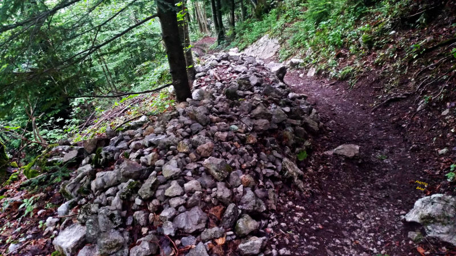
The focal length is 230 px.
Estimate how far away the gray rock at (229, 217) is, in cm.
295.9
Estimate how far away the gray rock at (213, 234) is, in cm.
277.5
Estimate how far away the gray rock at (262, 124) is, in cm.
454.7
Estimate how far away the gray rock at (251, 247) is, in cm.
272.9
